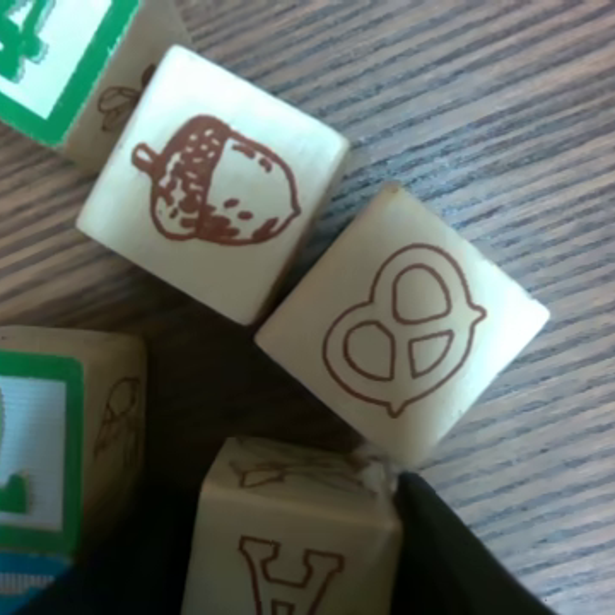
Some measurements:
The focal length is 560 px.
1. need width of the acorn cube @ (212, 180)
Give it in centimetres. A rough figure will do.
3 cm
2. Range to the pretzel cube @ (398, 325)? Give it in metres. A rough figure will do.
0.08 m
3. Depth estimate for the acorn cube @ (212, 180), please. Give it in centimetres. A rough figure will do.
8 cm
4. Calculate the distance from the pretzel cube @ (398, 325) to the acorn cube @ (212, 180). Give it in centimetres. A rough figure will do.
3 cm
